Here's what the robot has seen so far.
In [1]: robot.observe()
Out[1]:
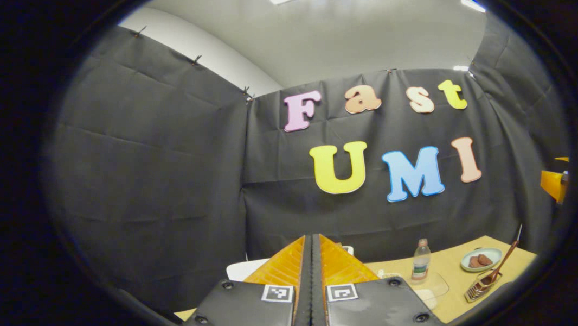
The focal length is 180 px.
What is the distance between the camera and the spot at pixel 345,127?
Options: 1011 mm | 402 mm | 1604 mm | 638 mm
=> 1011 mm
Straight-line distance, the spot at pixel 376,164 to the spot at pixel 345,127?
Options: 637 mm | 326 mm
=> 326 mm
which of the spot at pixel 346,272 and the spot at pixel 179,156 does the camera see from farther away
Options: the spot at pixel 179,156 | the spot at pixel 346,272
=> the spot at pixel 179,156
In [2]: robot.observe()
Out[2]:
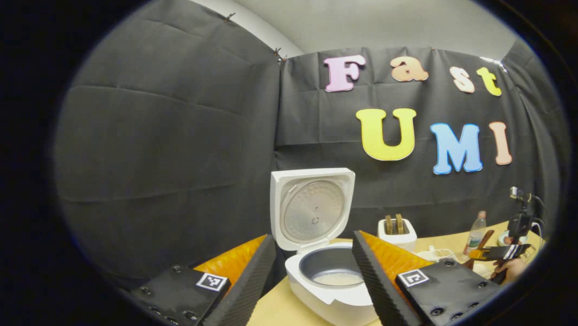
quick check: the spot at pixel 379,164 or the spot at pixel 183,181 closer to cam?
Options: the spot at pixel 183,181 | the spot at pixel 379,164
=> the spot at pixel 183,181
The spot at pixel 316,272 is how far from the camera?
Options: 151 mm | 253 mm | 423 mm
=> 423 mm
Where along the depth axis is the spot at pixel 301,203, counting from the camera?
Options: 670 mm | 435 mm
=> 435 mm
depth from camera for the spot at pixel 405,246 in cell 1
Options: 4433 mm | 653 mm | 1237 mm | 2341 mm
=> 653 mm
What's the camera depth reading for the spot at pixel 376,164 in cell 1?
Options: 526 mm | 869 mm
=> 869 mm
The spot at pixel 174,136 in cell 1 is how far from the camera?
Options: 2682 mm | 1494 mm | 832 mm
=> 832 mm
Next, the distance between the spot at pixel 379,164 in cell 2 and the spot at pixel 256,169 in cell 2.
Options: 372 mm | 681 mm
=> 681 mm
